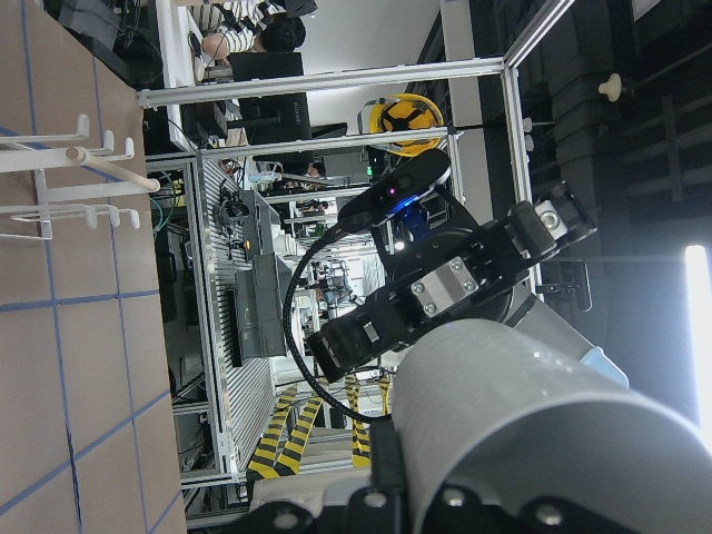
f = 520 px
<question>Which is nearest the camera out of pixel (229, 91) and pixel (417, 356)?</question>
<answer>pixel (417, 356)</answer>
<question>How far from the camera would you say pixel (57, 78) is? Answer in mm.</question>
<answer>853</answer>
<question>Distance from camera to pixel (488, 290): does it exceed 600 mm? (yes/no)</question>
<answer>no</answer>
<question>distance from camera to pixel (107, 304)? Answer in mm.</question>
<answer>952</answer>
